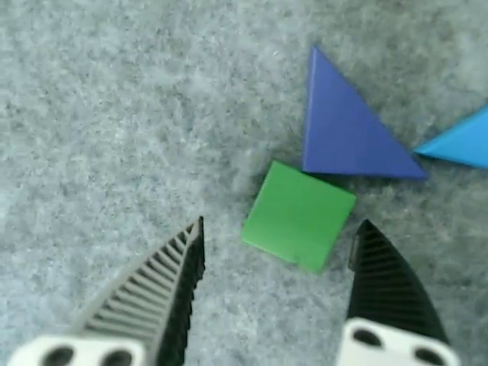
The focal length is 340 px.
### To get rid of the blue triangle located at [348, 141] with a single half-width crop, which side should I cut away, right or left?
Right

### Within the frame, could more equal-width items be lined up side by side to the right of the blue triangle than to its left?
No

